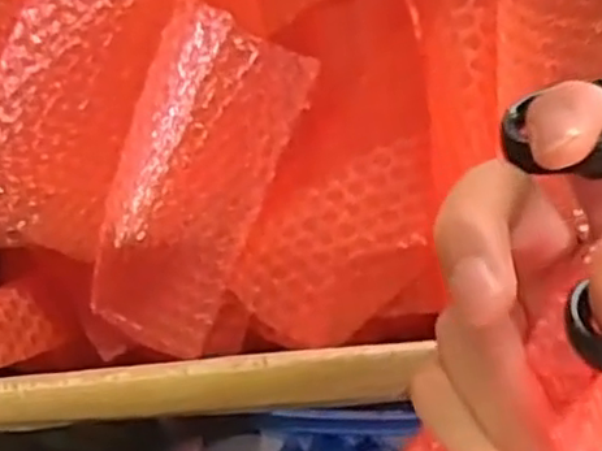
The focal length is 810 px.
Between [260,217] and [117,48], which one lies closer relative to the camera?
[260,217]

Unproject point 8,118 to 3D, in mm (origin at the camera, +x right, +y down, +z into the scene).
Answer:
(-158, -57, 434)

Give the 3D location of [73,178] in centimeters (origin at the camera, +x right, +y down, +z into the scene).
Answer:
(-12.3, -2.5, 43.5)

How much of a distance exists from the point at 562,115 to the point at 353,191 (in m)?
0.190

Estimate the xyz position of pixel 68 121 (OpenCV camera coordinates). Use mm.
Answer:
(-128, -57, 444)

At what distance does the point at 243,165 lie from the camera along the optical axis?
0.413 meters

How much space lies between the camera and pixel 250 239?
40.0 cm

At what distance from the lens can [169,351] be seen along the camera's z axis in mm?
406

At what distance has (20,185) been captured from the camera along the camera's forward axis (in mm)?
431

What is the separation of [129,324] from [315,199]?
0.381ft

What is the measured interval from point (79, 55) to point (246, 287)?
16.6 centimetres

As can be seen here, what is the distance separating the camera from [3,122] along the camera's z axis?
0.432m

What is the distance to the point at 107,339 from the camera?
41.8 centimetres

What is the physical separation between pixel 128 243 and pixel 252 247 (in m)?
0.069

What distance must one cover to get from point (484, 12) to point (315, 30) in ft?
0.323

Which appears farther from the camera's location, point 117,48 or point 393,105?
point 117,48

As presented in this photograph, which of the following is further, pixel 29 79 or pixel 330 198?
pixel 29 79

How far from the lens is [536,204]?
0.745ft

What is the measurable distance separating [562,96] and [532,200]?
3.1 cm

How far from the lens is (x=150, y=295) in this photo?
1.362 feet

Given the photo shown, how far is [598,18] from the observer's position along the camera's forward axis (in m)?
0.386
